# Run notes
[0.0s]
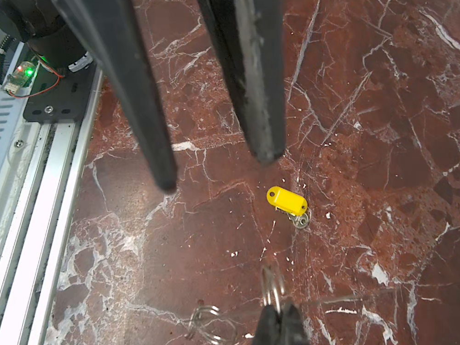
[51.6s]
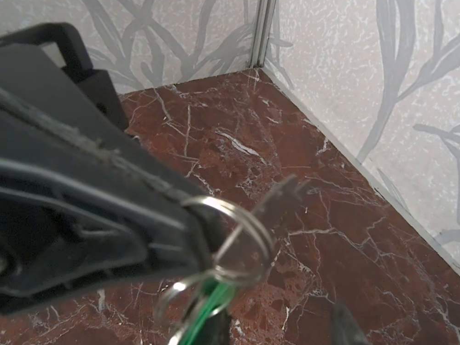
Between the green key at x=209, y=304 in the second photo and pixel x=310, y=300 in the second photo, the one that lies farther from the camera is pixel x=310, y=300 in the second photo.
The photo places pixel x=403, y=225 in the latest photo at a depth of 52 centimetres.
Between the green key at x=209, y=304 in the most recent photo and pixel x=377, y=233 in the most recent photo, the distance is 50 centimetres.
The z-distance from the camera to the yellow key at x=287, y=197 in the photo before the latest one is 36 centimetres.
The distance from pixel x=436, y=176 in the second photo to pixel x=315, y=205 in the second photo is 22 centimetres.
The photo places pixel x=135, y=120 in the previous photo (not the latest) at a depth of 6 centimetres.
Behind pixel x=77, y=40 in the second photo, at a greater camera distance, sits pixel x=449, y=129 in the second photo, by 32 centimetres.
